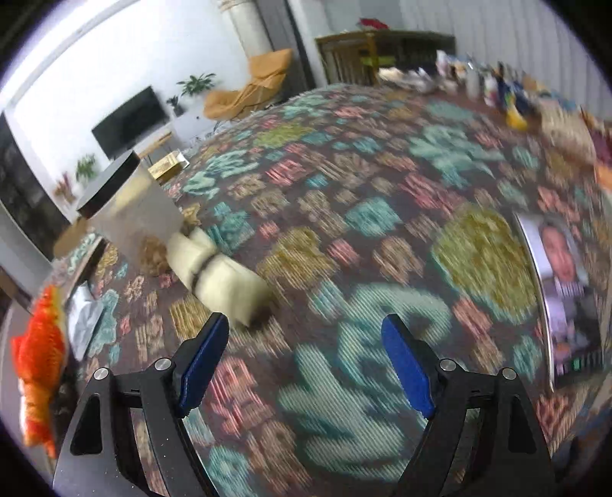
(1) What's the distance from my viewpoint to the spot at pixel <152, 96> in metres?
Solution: 1.75 m.
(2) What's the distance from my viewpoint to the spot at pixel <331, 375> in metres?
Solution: 0.13 m.
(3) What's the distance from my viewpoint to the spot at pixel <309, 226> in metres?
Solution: 0.22 m.
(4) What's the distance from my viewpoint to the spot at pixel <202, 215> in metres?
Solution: 0.28 m.
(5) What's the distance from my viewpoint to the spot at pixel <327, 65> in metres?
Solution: 1.72 m.
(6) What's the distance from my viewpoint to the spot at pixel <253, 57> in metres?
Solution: 1.74 m.
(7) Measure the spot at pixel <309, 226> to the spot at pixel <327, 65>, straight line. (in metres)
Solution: 2.33 m.
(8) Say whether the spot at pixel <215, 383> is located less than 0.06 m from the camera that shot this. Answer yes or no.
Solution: No.
